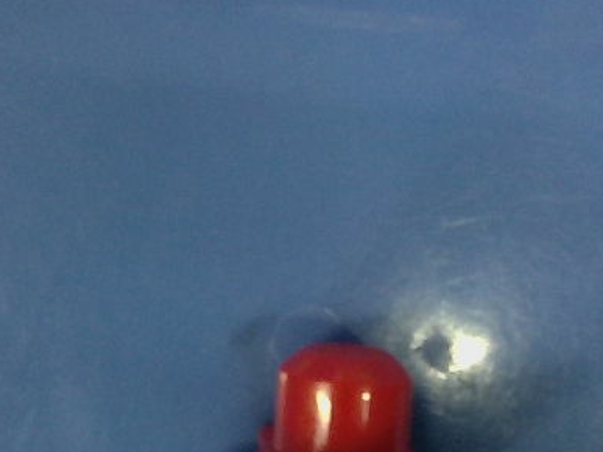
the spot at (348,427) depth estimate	0.138 m.
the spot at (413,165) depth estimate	0.164 m.
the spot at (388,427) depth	0.140 m.
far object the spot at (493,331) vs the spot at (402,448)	The spot at (493,331).
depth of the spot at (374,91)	0.162 m.
